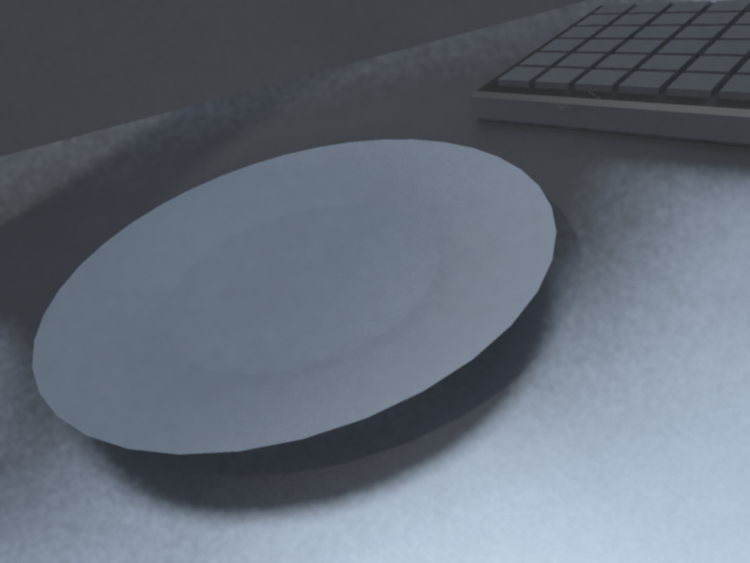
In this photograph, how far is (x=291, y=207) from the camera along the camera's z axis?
265mm

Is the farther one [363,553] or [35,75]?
[35,75]

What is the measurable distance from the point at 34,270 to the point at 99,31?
34.6 cm

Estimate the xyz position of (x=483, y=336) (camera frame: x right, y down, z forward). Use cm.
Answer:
(2.7, 1.4, 16.2)

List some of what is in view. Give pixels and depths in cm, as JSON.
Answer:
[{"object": "plate", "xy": [294, 296], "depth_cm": 21.4}]

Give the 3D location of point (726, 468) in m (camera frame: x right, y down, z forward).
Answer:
(0.072, 0.038, 0.134)

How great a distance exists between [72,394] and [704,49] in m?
0.28

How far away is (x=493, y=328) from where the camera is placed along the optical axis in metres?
0.16

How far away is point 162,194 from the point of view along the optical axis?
31.9cm

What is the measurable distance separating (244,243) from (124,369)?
0.08 metres

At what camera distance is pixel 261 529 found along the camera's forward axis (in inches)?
5.78

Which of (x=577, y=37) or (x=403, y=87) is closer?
(x=577, y=37)

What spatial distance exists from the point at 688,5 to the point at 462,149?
6.63 inches

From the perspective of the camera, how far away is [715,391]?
5.95 inches

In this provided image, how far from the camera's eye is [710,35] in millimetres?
289

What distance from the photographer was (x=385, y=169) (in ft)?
0.86

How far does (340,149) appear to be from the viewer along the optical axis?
28.1cm

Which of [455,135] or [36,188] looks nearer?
[455,135]
